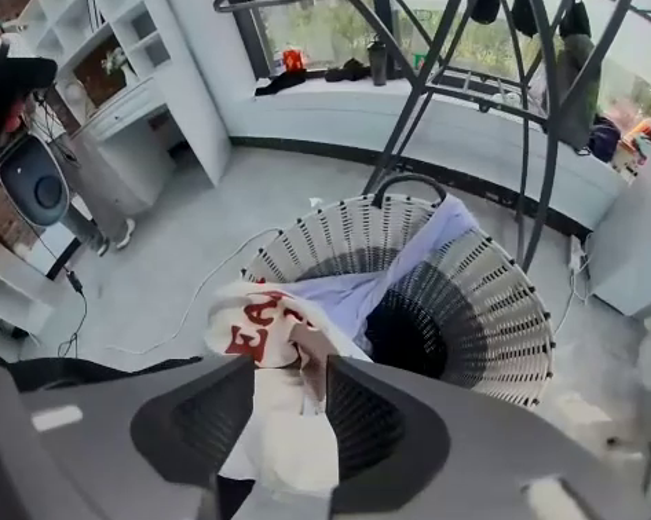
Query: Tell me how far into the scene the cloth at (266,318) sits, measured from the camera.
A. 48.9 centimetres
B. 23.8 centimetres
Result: B
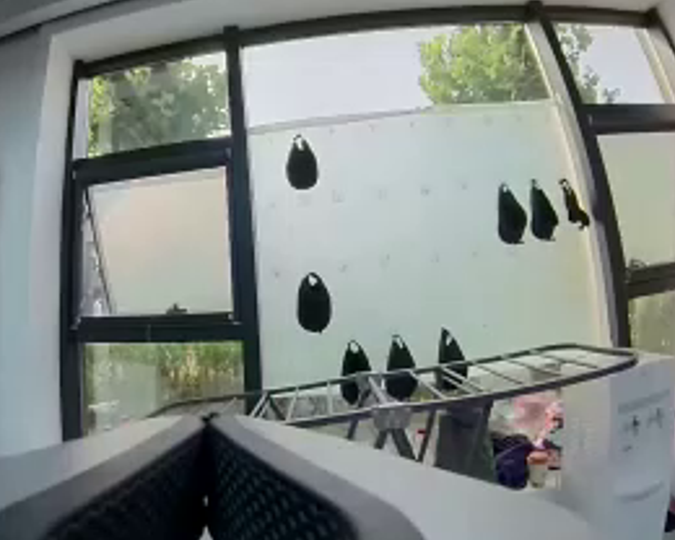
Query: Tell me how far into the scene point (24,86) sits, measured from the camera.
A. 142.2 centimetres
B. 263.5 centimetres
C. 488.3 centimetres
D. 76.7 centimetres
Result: A
